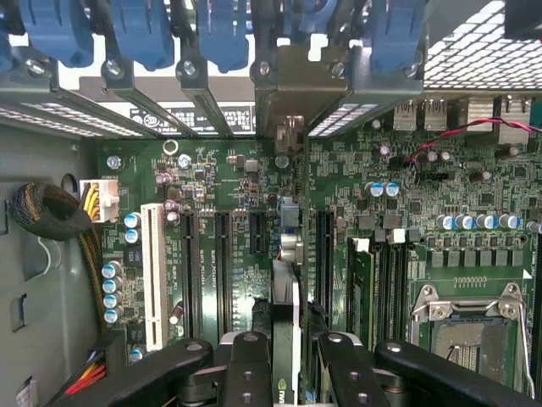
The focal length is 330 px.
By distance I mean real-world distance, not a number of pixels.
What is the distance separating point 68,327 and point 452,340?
0.231 m

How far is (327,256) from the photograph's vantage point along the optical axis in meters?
0.204

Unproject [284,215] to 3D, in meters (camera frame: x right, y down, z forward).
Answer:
(0.006, 0.004, 0.146)

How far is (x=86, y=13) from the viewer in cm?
8.0

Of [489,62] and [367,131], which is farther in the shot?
[367,131]

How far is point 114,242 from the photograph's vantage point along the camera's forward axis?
0.659 ft

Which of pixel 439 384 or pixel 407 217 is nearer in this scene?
pixel 439 384

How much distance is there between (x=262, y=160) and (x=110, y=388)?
146mm

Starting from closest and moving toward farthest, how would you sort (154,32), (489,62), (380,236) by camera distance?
(154,32) → (489,62) → (380,236)

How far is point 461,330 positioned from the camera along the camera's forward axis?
21.3 cm

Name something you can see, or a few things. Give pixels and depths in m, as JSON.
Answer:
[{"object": "gpu", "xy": [286, 292], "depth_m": 0.136}, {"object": "CPU socket", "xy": [466, 331], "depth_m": 0.213}, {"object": "green motherboard", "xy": [229, 178], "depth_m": 0.202}]

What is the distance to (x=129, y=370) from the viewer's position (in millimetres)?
86

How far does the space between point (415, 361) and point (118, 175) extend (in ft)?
0.588

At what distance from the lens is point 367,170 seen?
20.4cm

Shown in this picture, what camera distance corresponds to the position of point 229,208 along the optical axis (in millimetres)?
203

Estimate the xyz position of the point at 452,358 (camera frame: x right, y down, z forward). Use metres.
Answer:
(0.118, 0.098, 0.214)

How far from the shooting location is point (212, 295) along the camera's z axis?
0.676 ft

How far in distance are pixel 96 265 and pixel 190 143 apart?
92 millimetres
